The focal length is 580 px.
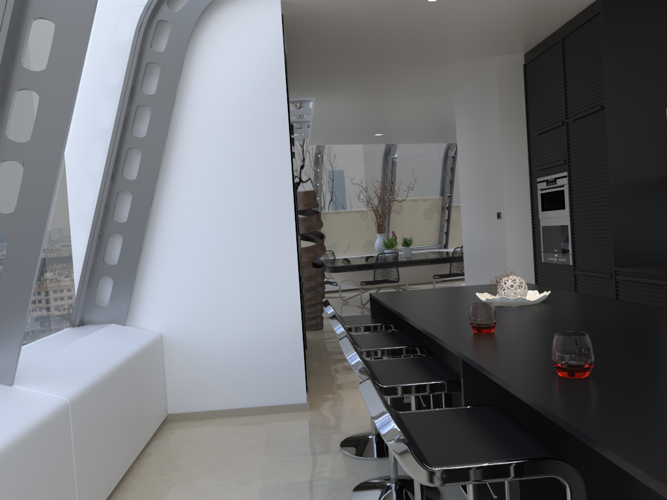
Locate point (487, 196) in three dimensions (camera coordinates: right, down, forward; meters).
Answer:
(1.66, -0.58, 6.22)

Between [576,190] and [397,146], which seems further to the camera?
[397,146]

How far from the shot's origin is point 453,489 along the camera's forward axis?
2.74 m

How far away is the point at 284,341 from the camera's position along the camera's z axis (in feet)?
13.4

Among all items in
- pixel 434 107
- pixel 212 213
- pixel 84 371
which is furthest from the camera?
pixel 434 107

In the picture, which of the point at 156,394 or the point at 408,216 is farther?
the point at 408,216

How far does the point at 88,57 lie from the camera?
3152mm

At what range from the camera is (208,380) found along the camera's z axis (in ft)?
13.4

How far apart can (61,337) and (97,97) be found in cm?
144

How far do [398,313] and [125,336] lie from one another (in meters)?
1.89

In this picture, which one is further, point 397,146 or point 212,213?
point 397,146

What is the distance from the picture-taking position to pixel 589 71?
4545 millimetres

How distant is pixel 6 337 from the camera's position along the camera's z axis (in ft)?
7.75

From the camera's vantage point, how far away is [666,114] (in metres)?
4.39

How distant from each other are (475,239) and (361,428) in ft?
11.8

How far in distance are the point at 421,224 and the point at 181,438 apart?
1006 centimetres

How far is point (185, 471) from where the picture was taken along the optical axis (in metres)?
3.17

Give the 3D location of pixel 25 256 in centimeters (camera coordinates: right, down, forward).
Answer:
(-126, 3, 236)

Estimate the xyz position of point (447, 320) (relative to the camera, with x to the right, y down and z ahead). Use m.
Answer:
(0.47, 0.29, 2.40)

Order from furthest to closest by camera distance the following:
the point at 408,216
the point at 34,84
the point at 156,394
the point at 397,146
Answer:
the point at 408,216 → the point at 397,146 → the point at 156,394 → the point at 34,84

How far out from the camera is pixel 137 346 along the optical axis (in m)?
3.50

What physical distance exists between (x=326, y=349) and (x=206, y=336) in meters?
2.36

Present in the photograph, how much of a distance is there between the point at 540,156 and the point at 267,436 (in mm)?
3681
